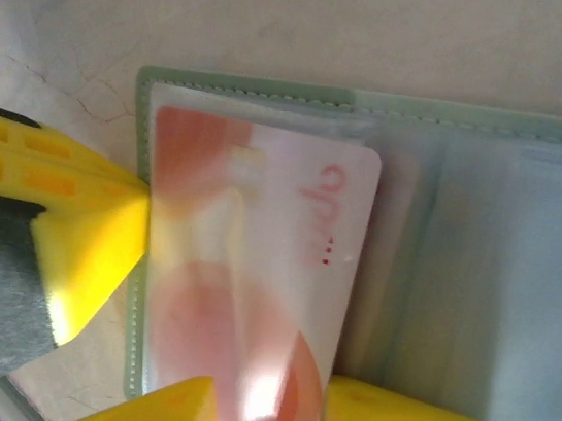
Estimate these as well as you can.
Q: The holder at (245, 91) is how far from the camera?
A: 9.1 centimetres
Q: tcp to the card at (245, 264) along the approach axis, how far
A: 1.1 centimetres
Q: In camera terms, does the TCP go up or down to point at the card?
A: Up
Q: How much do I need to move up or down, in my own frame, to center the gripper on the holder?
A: Up 6.3 centimetres
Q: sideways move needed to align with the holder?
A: Left 0.5 centimetres
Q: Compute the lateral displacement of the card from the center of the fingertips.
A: Left 0.5 centimetres
